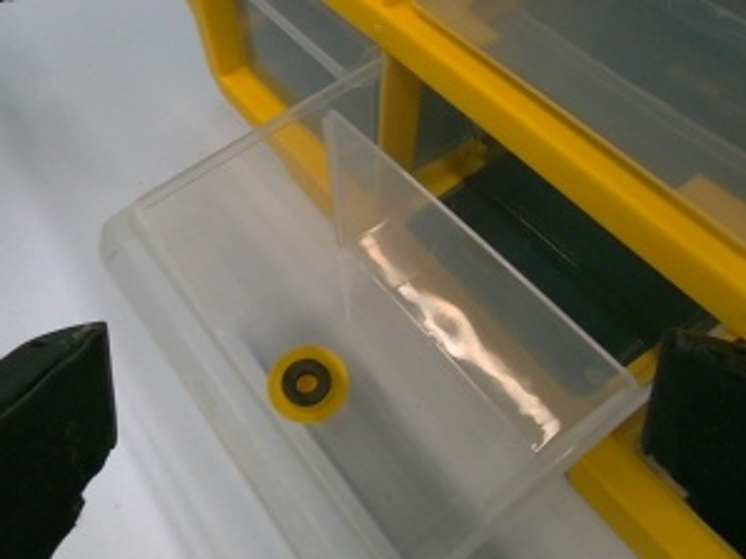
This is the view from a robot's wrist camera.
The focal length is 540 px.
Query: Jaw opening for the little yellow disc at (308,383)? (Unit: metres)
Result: 0.027
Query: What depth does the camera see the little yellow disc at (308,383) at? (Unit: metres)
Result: 0.196
